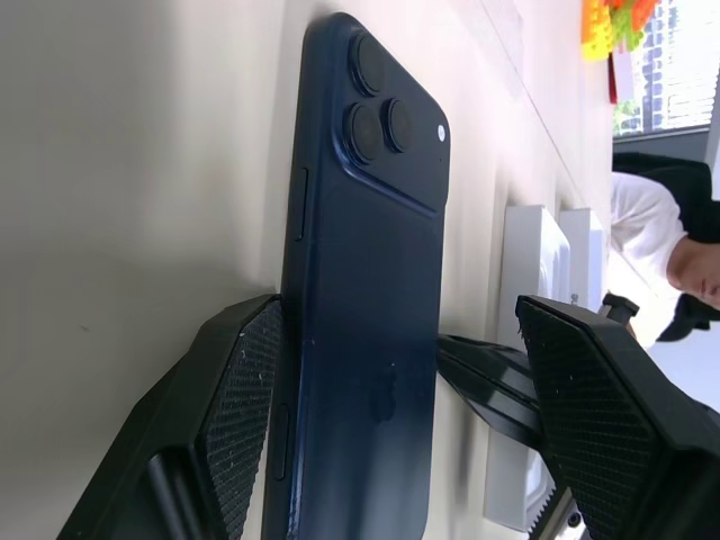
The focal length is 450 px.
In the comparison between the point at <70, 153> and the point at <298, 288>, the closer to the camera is the point at <70, 153>.
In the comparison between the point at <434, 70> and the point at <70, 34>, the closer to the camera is the point at <70, 34>.
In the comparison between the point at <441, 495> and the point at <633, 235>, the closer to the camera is the point at <441, 495>.
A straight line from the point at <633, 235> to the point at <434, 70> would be 0.994 m long.
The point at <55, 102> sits 0.061 m from the camera.
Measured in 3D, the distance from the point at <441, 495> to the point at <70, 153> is 0.178 m.
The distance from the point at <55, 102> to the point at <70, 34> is 0.011 m.
